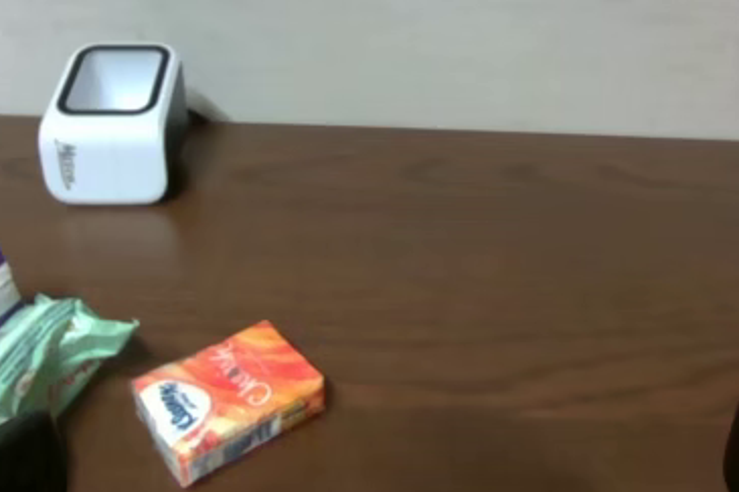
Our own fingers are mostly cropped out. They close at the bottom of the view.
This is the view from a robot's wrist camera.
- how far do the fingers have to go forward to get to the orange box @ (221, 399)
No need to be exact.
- The orange box @ (221, 399) is 16 centimeters ahead.
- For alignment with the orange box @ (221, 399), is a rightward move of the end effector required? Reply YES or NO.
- NO
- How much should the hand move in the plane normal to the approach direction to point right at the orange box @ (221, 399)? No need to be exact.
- It's 7 centimeters to the left and 12 centimeters down in the gripper's frame.
